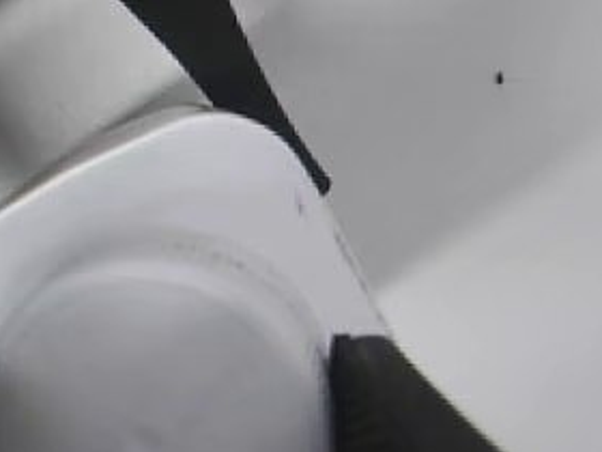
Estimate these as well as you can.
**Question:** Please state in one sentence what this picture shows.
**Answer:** The picture shows a close view of a white, rounded object next to two dark gripper fingers against a plain, pale background.

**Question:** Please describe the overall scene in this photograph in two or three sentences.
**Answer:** The photograph is a blurry close-up of a smooth white object with a rounded corner and a raised circular area, seen at the left and bottom of the view. Two black, tapering gripper fingers reach in from the top and the bottom beside it. The background is plain pale grey and white, with a small dark speck towards the upper right.

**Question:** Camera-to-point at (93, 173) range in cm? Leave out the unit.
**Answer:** 13.8

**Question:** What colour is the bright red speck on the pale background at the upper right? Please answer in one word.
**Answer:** Black

